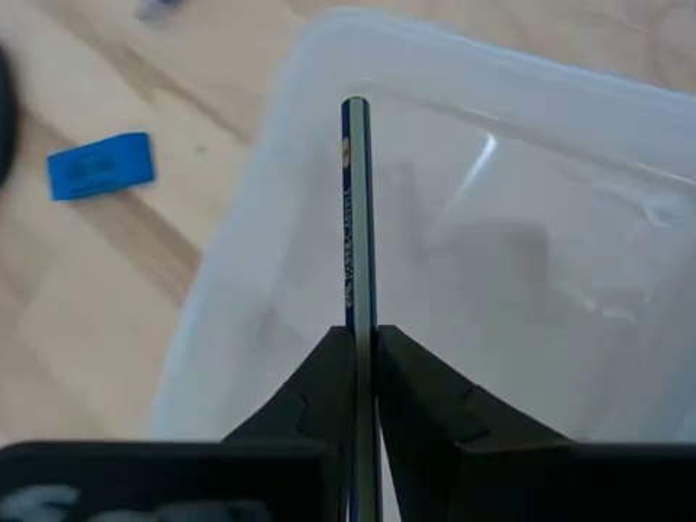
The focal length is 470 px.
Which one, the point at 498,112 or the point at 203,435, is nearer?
the point at 498,112

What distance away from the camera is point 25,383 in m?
0.208

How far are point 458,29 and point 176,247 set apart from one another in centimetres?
12.9

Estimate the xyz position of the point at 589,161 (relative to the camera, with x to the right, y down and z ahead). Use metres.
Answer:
(0.071, -0.029, 0.144)

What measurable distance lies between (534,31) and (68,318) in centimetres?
21.1

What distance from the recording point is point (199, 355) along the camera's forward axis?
18.3 centimetres

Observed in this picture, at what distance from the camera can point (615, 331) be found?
14.2cm

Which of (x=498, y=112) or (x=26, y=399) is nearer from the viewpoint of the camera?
(x=498, y=112)

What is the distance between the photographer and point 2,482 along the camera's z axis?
3.4cm

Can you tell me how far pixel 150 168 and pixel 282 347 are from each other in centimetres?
8.9

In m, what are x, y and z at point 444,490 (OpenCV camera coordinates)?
(0.013, 0.031, 0.063)

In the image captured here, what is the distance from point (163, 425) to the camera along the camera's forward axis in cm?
18.9

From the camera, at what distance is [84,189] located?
0.187 m

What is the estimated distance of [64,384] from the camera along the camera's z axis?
20.2cm

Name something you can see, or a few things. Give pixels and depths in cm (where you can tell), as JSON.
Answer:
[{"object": "clear container", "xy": [574, 218]}, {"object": "point", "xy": [354, 322], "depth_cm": 10.4}, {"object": "dark blue pencil", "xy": [354, 218], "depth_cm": 11.0}]

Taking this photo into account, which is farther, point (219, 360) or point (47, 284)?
point (47, 284)

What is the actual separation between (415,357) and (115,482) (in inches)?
2.40

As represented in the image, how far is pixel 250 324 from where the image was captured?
0.177 meters
